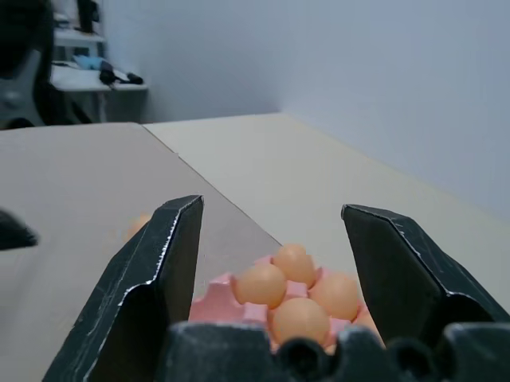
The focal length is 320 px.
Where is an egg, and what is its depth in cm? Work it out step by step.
Position in the image: (291, 259)
Edges: (281, 247), (314, 282)
Size in pixels = √((314 - 281)² + (282 - 247)²) = 48 px
Physical size ≈ 4.2 cm
Depth = focal length · physical size / size in pixels = 320 · 4.2 / 48 = 28.0 cm
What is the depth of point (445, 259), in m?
0.06
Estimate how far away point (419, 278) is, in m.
0.06
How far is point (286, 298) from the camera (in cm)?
25.0
